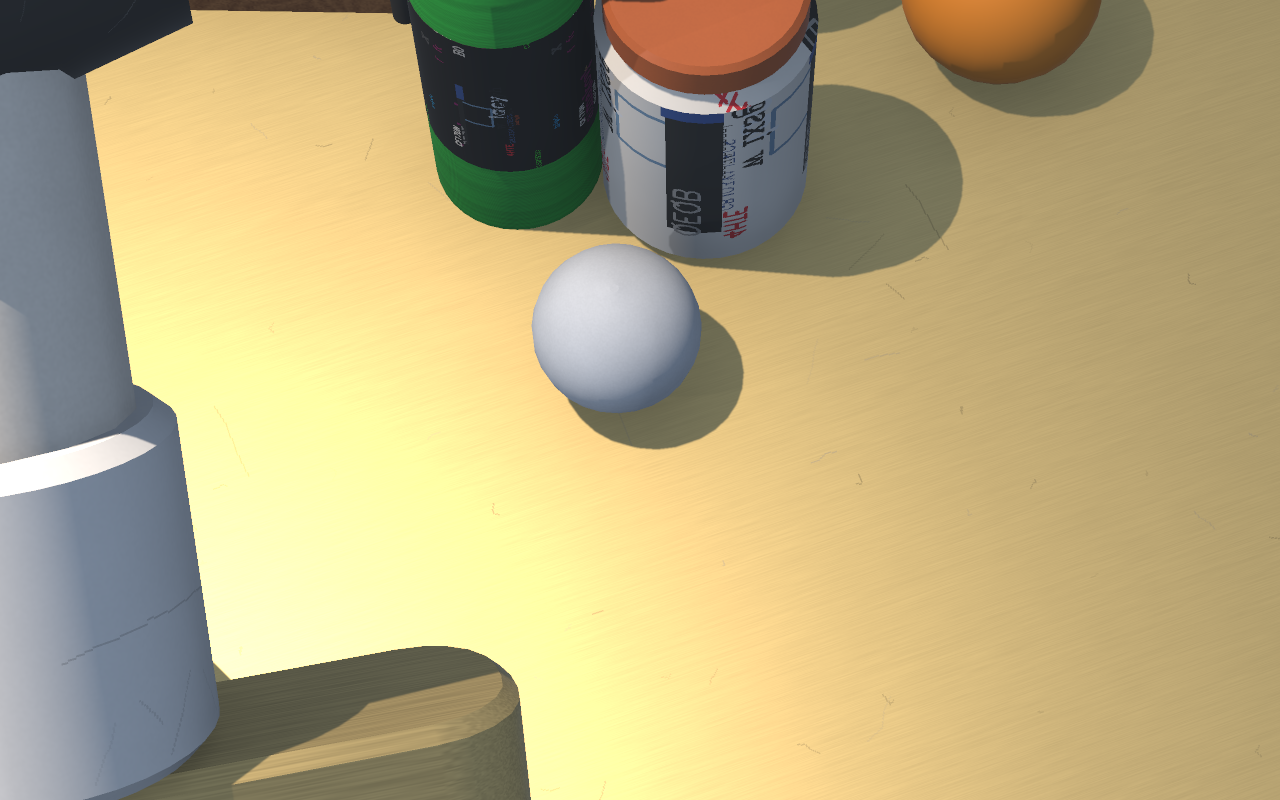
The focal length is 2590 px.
Give me the depth of the ball at pixel [616, 328]. Reply in plain English. -> The depth of the ball at pixel [616, 328] is 83.7 cm.
How far is the point at [777, 244] from where the picture was taken? Reply in plain English. -> The range from the camera to the point at [777, 244] is 91.1 cm.
Determine whether the point at [26, 71] is positioned at a distance of less than 60 cm from the camera. -> yes
Which one is more distant from the lens: the point at [478, 34] or the point at [26, 302]? Reply in plain English. -> Of the point at [478, 34] and the point at [26, 302], the more remote from the camera is the point at [478, 34].
